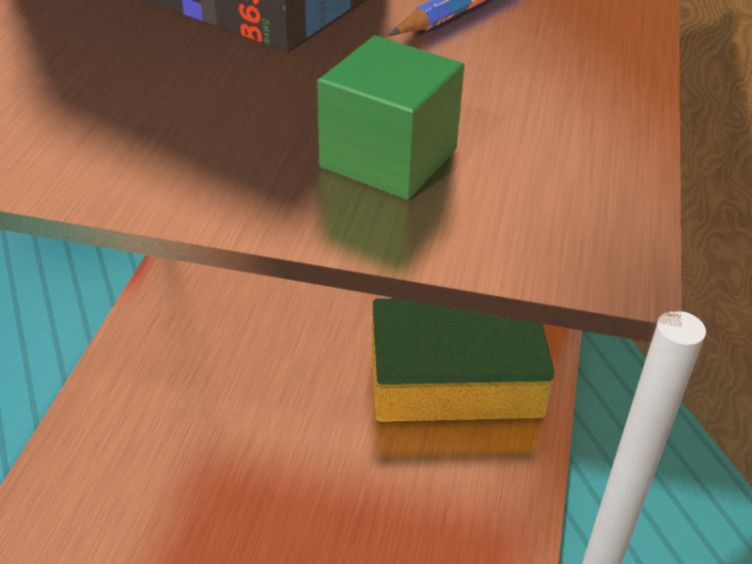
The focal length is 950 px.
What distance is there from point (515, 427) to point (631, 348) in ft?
0.322

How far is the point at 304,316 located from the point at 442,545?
6.56 inches

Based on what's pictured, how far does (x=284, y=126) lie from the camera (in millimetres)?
275

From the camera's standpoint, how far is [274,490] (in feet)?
1.520

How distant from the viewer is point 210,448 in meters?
0.481

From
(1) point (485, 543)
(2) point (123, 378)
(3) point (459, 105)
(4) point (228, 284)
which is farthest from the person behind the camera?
(4) point (228, 284)

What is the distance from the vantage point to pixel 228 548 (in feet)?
1.441

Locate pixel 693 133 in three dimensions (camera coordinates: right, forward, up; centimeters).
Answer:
(20.2, 60.5, 9.4)

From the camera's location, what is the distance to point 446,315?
19.82 inches

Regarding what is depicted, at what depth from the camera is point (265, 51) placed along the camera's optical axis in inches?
12.05

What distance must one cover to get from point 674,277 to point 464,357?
0.840ft

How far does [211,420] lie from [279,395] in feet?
0.125

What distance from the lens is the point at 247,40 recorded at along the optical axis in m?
0.311

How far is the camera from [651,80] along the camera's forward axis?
29.8 cm

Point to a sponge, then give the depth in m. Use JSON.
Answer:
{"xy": [456, 364], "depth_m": 0.478}

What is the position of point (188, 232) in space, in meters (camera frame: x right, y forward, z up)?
(-0.047, 0.239, 0.012)

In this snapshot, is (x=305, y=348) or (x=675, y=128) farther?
(x=305, y=348)

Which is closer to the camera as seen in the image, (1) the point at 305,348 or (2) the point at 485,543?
(2) the point at 485,543
